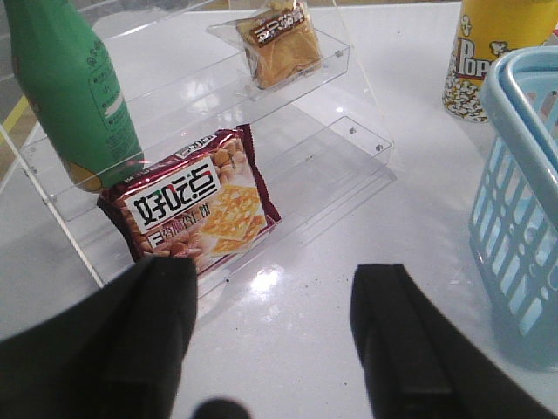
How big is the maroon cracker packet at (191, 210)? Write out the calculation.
Real span ≈ 13.7 cm
Opposite edges: (127, 243), (260, 176)
Apparent span = sqrt((260 - 127)^2 + (243 - 176)^2) = 149 px
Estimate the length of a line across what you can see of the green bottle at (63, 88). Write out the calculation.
Real span ≈ 6.3 cm
Opposite edges: (31, 105), (112, 65)
Apparent span = sqrt((112 - 31)^2 + (105 - 65)^2) = 90 px
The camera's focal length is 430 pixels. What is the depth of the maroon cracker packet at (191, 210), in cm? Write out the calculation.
Depth = focal length * real span / apparent span = 430 * 13.7 / 149 = 39.5 cm
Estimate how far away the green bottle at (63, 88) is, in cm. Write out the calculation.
Depth = focal length * real span / apparent span = 430 * 6.3 / 90 = 30.1 cm
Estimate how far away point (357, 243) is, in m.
0.453
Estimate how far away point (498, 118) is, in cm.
30.9
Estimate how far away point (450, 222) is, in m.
0.468
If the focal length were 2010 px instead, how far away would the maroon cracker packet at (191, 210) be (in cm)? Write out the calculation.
Depth = focal length * real span / apparent span = 2010 * 13.7 / 149 = 184.8 cm
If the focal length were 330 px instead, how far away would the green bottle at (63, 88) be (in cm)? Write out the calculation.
Depth = focal length * real span / apparent span = 330 * 6.3 / 90 = 23.1 cm
